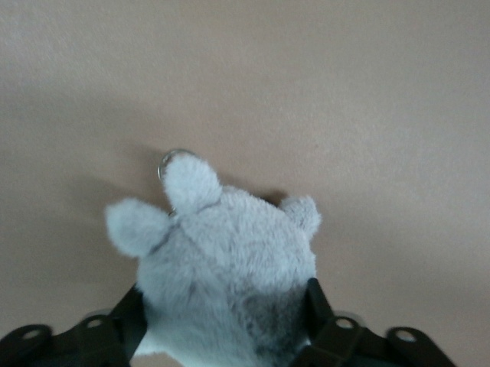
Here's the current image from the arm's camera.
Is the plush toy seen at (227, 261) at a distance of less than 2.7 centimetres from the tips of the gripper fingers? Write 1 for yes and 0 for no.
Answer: 0
